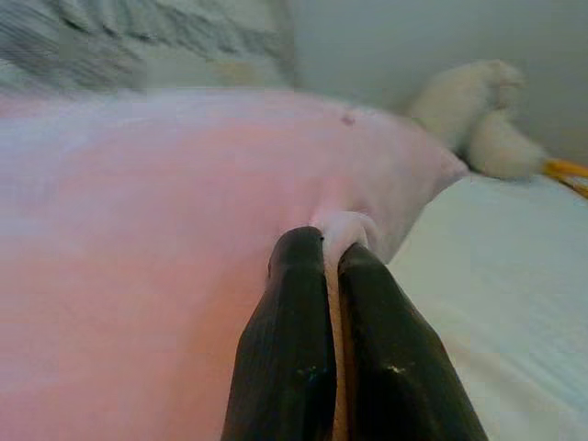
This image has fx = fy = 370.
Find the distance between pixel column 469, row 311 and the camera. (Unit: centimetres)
45.3cm
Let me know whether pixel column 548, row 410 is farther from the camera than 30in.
no
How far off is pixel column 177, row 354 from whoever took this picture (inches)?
3.2in
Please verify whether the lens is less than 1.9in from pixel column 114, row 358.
no
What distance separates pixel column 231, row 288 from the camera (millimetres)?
96mm
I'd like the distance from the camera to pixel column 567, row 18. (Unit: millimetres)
885mm
